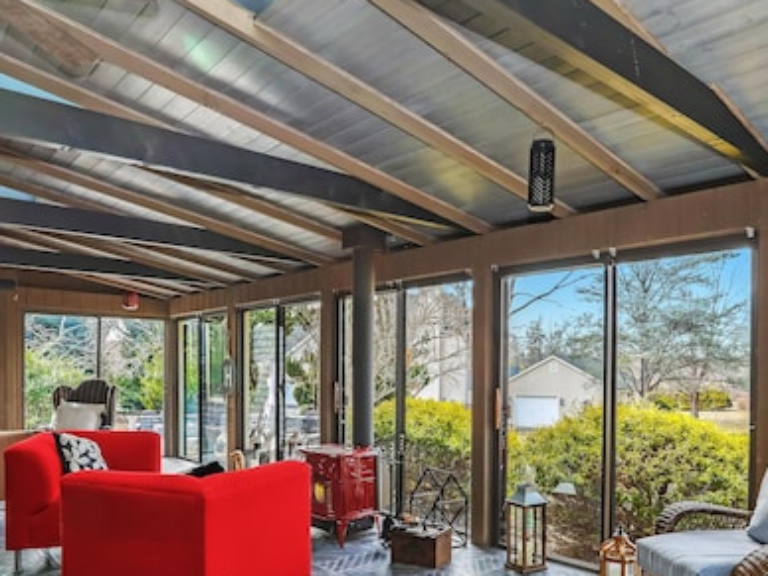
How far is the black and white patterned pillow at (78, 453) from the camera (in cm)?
457.8
